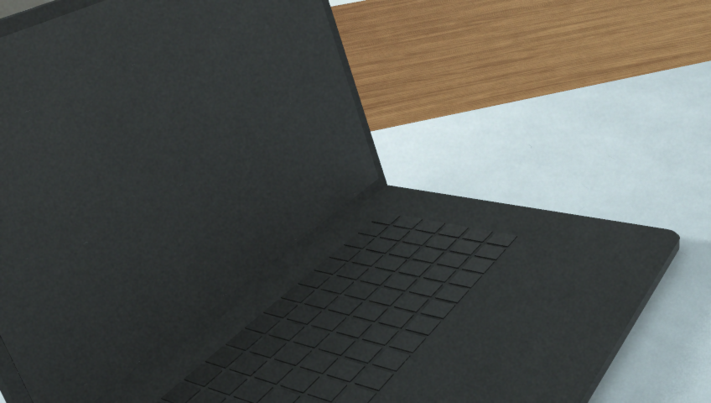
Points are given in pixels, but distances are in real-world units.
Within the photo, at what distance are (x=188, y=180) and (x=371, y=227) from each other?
6.24 inches

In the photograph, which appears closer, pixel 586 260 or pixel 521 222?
pixel 586 260

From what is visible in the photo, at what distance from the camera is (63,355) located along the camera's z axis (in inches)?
19.34

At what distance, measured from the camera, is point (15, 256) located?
47.2cm

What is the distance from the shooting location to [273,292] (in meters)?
0.60

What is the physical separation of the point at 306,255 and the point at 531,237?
0.16 meters

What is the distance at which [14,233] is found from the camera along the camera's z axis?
0.47 meters

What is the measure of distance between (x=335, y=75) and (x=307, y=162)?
78 mm

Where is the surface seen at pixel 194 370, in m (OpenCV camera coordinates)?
(-0.095, 0.100, 0.533)

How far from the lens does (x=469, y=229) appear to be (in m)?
0.65

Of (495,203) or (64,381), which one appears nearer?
(64,381)

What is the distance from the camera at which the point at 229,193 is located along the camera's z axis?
596 millimetres

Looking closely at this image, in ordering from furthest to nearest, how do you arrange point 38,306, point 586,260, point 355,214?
point 355,214, point 586,260, point 38,306

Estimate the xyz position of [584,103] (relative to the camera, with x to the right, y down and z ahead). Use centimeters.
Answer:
(22.3, -9.5, 87.7)

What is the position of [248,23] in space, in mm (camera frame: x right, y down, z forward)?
(-73, -122, 620)

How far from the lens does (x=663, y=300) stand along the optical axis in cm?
56.2

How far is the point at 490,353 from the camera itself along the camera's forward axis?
0.52 m

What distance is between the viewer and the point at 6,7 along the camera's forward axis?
2.52 metres

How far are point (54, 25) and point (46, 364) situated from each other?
0.607 feet

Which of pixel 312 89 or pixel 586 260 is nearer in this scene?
pixel 586 260

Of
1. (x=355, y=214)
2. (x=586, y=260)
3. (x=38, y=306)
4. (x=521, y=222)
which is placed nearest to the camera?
(x=38, y=306)

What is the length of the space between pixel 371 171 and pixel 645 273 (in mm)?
238

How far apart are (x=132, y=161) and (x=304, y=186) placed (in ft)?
0.51
